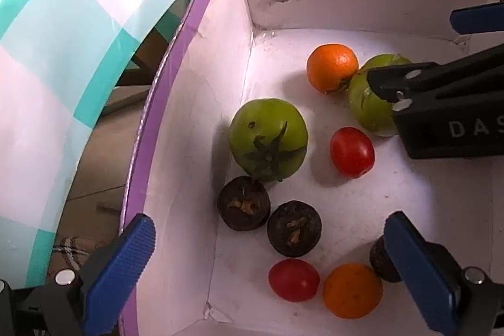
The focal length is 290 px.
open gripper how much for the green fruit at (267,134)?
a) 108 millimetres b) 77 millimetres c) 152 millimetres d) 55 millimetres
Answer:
d
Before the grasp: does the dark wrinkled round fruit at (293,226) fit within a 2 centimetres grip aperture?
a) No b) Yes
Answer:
a
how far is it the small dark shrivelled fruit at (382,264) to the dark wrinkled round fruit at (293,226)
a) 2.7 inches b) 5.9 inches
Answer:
a
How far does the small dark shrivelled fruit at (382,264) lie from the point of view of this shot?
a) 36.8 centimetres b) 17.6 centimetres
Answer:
b
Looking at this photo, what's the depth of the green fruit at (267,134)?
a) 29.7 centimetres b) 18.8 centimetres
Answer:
b
